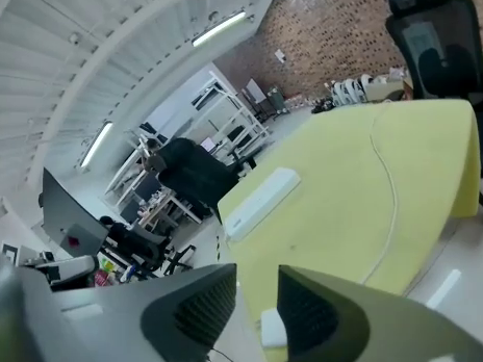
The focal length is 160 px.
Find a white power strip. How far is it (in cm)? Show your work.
Position in the image: (263, 202)
Endpoints: (227, 235), (294, 170)
Size in pixels = sqrt((294 - 227)^2 + (235 - 170)^2) = 93 px
Real size: about 22.6 cm
Depth = focal length * real size / size in pixels = 160 * 22.6 / 93 = 38.9 cm
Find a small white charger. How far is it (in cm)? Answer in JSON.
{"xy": [272, 329], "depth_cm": 15.5}
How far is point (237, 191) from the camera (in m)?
0.585
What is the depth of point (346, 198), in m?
0.254
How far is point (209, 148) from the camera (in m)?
2.614
